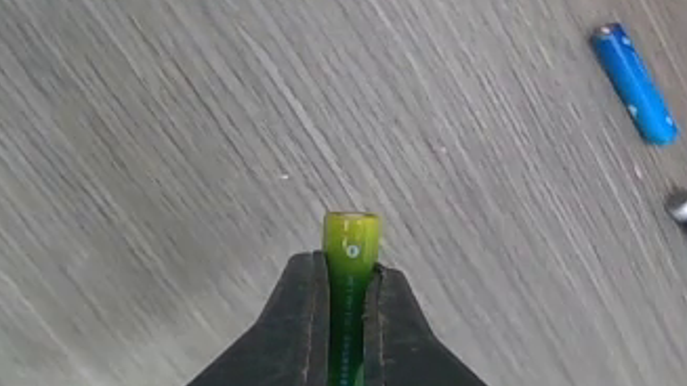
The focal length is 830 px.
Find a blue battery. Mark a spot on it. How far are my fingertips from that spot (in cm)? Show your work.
Where the fingertips would meet: at (349, 277), depth ≈ 14.9 cm
Blue battery: at (610, 43), depth ≈ 25.3 cm
Forward = object depth - fingertip depth = 25.3 - 14.9 = 10.4 cm
Right of the fingertips ≈ 7.8 cm
Down from the fingertips ≈ -5.9 cm
Straight-line distance = √(forward² + right² + down²) = √(10.4² + 7.8² + (-5.9)²) = 14.3 cm
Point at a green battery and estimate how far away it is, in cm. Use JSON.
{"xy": [349, 231], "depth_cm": 14.1}
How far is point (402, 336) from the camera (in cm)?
10.3
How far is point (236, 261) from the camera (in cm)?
21.5
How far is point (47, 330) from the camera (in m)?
0.20
